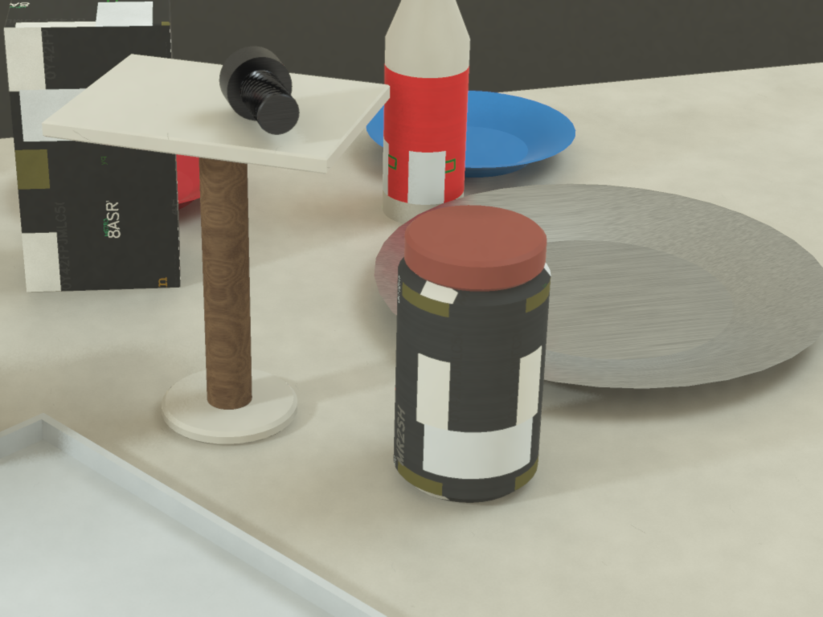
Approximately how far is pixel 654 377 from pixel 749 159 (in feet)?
1.188

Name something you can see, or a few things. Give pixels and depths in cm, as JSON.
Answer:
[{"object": "jar", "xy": [470, 352], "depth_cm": 79.5}, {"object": "box", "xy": [80, 185], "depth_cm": 99.8}]

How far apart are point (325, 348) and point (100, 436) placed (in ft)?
0.485

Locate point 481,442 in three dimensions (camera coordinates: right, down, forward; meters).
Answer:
(0.033, 0.063, 0.818)

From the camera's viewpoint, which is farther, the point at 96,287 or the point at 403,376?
the point at 96,287

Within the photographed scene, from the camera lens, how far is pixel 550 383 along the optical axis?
945mm

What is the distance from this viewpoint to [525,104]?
50.14 inches

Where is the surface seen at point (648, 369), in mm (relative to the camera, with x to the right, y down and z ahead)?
(127, 33, 939)

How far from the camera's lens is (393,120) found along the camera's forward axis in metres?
1.099

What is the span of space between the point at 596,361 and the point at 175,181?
0.862ft

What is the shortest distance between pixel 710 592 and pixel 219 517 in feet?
0.734

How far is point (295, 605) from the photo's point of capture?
2.495 ft

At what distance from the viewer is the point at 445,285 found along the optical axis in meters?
0.787

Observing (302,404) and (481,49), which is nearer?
(302,404)

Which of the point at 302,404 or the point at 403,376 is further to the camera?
the point at 302,404

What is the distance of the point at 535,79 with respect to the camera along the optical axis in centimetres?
336.7

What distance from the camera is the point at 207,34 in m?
3.558

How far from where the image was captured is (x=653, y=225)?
110.8 cm
